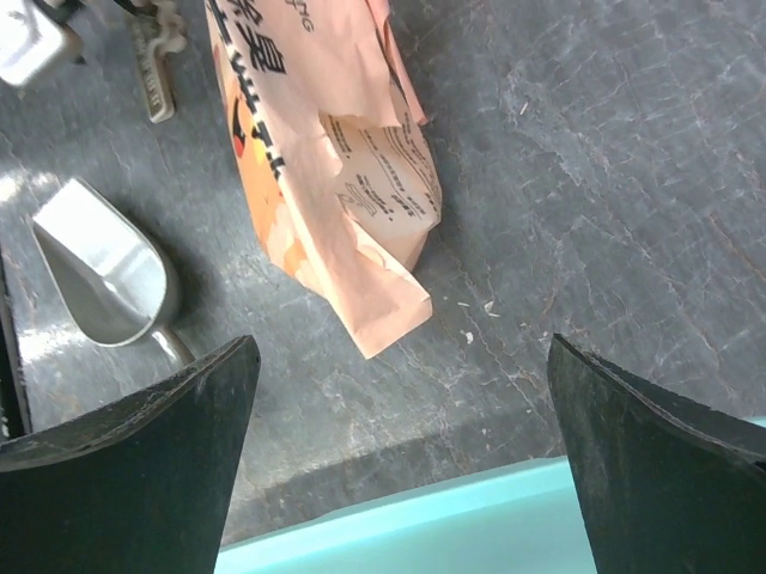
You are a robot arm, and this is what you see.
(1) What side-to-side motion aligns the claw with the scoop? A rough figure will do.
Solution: 0.23 metres to the left
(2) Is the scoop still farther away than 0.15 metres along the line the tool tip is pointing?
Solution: Yes
